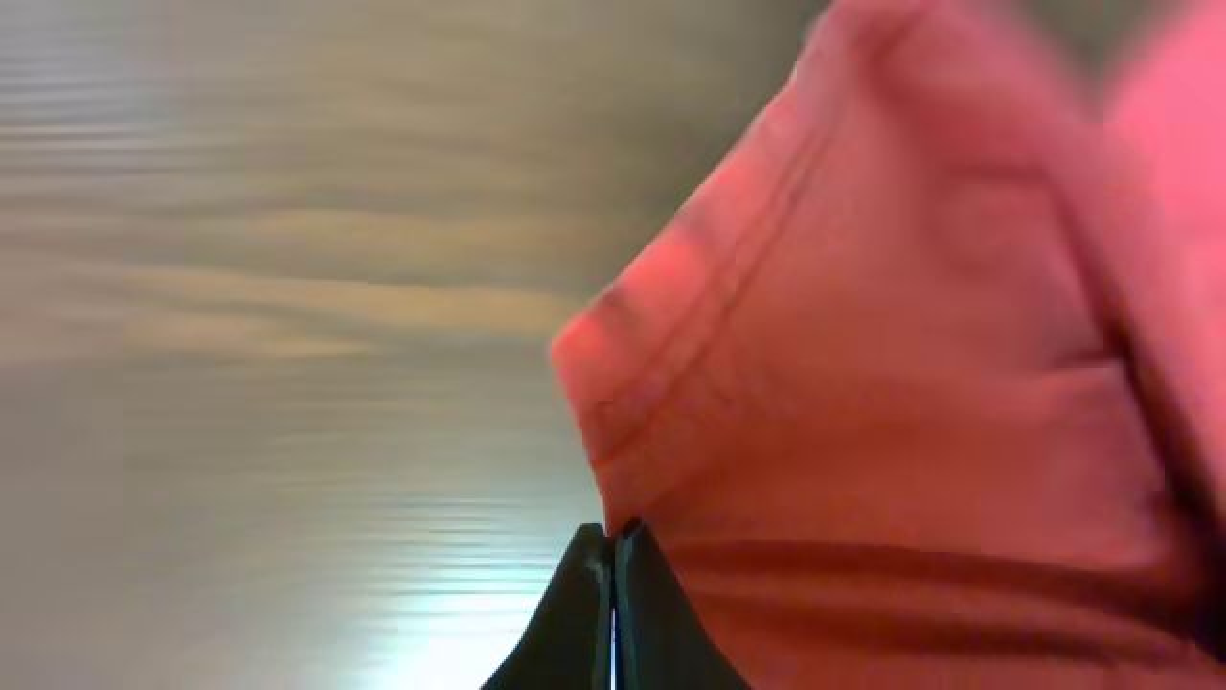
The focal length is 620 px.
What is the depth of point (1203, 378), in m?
0.172
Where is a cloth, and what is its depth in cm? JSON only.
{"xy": [849, 370], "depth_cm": 18.8}
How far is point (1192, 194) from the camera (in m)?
0.180
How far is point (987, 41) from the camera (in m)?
0.195
